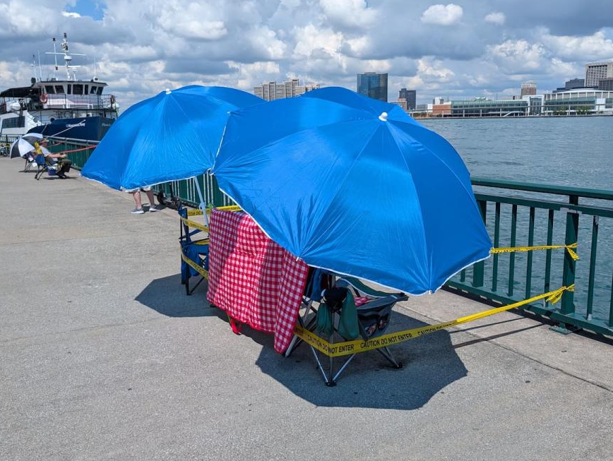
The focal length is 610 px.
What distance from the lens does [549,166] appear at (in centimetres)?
3828

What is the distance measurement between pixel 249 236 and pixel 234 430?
162 centimetres

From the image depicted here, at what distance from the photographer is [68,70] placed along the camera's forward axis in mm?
45964

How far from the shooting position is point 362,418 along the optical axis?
376 centimetres

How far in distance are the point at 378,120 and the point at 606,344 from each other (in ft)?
8.69

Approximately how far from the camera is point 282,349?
173 inches

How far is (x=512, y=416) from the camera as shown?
3762 mm

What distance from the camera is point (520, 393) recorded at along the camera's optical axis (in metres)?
4.05

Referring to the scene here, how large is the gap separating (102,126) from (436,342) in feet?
107

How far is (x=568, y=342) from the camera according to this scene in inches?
193

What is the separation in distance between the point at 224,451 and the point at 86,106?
45.2 metres

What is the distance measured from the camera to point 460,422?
12.2 feet

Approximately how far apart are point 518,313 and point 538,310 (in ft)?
0.86

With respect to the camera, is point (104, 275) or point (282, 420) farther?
point (104, 275)

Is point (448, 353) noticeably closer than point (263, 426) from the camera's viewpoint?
No

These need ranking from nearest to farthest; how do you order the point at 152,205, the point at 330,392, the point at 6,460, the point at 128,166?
the point at 6,460 → the point at 330,392 → the point at 128,166 → the point at 152,205

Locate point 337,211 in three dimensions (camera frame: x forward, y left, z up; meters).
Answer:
(3.36, -0.17, 0.10)

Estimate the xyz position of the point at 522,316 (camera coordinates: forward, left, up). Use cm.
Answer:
(551, -192, -77)

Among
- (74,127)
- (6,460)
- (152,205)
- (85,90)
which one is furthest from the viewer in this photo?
(85,90)

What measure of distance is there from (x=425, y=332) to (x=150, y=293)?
10.2 feet

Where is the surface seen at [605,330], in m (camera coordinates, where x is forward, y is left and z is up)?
(4.83, -2.33, -0.78)

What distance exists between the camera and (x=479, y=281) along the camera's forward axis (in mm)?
5926

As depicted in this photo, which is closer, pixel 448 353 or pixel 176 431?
pixel 176 431
